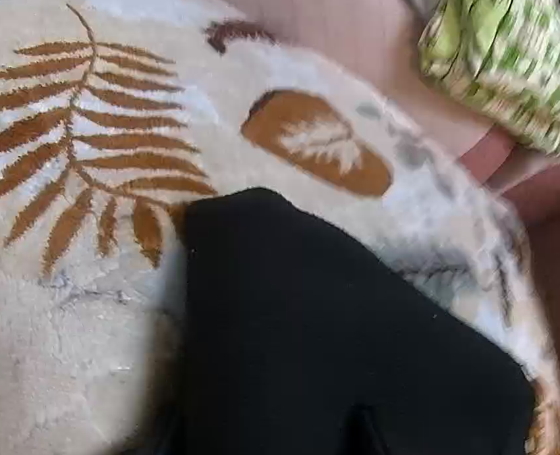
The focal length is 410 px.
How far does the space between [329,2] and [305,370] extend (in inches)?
17.20

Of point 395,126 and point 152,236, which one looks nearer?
point 152,236

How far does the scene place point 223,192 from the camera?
18.2cm

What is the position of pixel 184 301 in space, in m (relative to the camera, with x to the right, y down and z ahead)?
(-0.031, 0.023, 0.126)

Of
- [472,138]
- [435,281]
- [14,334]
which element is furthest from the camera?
[472,138]

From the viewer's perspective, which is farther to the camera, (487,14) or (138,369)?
(487,14)

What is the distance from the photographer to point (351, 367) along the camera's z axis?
12.0 cm

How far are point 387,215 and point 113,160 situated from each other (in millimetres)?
205

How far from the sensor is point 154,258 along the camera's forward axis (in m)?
0.13

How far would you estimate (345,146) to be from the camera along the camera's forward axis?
31.7 cm

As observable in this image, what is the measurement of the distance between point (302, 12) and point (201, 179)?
0.35 meters

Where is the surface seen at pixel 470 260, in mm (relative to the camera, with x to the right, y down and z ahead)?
(182, 25, 359)

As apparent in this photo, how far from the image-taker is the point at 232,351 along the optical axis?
105mm

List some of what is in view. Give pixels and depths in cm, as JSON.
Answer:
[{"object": "black pants", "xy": [318, 353], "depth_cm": 11.5}, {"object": "green patterned cloth", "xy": [535, 51], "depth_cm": 37.8}]

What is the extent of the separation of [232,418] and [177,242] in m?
0.07

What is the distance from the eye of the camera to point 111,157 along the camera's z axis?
0.15m

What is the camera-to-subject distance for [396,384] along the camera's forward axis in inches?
5.03

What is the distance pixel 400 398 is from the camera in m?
0.13
